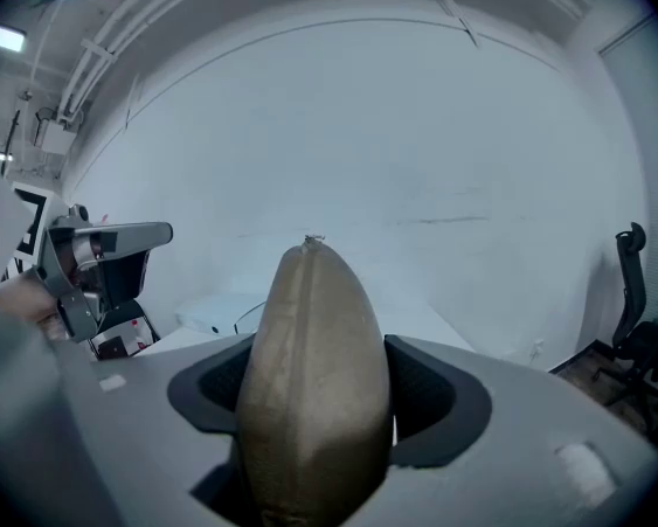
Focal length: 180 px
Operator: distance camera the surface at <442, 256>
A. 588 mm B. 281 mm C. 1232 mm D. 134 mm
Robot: A. 588 mm
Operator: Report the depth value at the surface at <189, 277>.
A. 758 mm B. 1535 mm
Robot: A. 758 mm
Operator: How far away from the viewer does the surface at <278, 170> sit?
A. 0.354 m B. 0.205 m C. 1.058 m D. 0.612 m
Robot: D. 0.612 m
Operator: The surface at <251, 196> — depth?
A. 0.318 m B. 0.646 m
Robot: B. 0.646 m
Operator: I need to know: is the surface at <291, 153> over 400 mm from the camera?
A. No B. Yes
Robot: B. Yes
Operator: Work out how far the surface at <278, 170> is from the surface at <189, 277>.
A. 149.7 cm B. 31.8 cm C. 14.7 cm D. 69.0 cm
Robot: D. 69.0 cm
